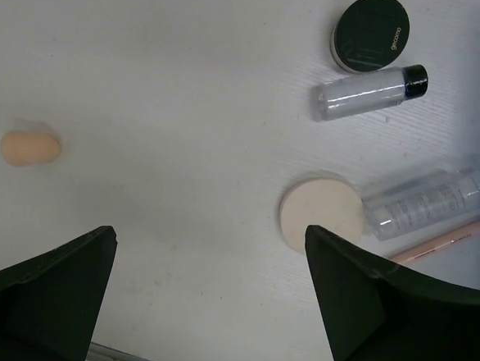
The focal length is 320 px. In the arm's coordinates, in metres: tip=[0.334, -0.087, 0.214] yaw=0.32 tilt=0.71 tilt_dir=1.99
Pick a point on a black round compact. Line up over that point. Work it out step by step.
Black round compact: at (369, 38)
Where the gripper would land: (230, 177)
Offset right in the picture ≈ 0.124 m
Offset up in the picture ≈ 0.127 m
Picture right, in the arm's axes = (cos(yaw), sin(yaw)) = (cos(0.32), sin(0.32)) = (0.949, 0.315)
Picture up, in the arm's axes = (-sin(yaw), cos(yaw)) = (-0.315, 0.949)
Move = offset right · picture right + offset up · picture up = 0.124 · (0.949, 0.315) + 0.127 · (-0.315, 0.949) = (0.078, 0.160) m
New position = tip + move = (0.334, -0.087) + (0.078, 0.160) = (0.412, 0.073) m
Distance to move = √(0.078² + 0.160²) = 0.178 m
Lined up before moving (within 0.02 m)? 0.178 ≥ 0.02, so no
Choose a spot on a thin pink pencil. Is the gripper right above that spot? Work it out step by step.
Thin pink pencil: at (432, 244)
Where the gripper would land: (230, 177)
Offset right in the picture ≈ 0.215 m
Offset up in the picture ≈ -0.071 m
Picture right, in the arm's axes = (cos(yaw), sin(yaw)) = (cos(0.32), sin(0.32)) = (0.949, 0.315)
Picture up, in the arm's axes = (-sin(yaw), cos(yaw)) = (-0.315, 0.949)
Move = offset right · picture right + offset up · picture up = 0.215 · (0.949, 0.315) + (-0.071) · (-0.315, 0.949) = (0.226, 0.000) m
New position = tip + move = (0.334, -0.087) + (0.226, 0.000) = (0.560, -0.087) m
Distance to move = √(0.226² + 0.000²) = 0.226 m
Lined up (within 0.02 m)? 0.226 ≥ 0.02, so no
